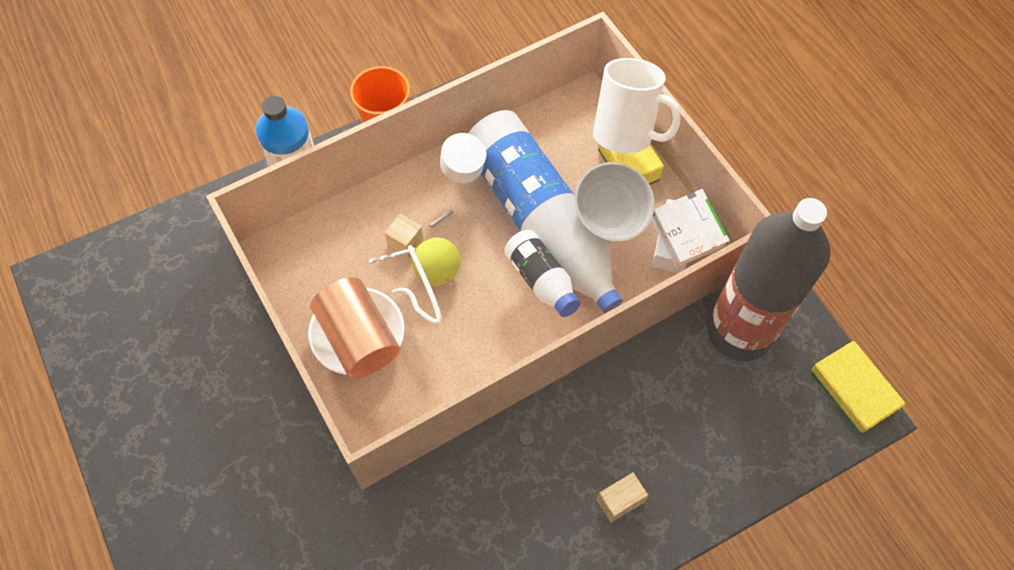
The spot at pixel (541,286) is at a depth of 114 centimeters.
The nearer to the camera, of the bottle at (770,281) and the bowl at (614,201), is the bottle.
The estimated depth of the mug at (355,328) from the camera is 110 centimeters.
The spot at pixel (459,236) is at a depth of 128 centimeters.
